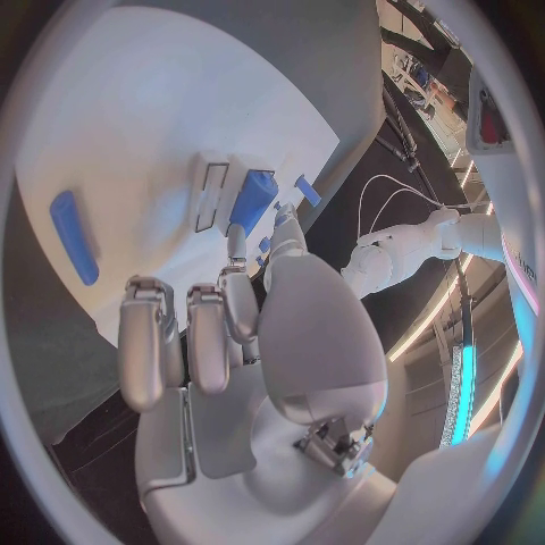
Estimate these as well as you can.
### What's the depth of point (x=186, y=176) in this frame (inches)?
3.6

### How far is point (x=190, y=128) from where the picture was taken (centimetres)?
6.9

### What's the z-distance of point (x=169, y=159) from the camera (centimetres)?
7.3

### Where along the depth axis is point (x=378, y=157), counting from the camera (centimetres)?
47.7

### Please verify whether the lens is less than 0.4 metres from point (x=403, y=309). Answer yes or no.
no

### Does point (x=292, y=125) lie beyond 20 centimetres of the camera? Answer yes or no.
no

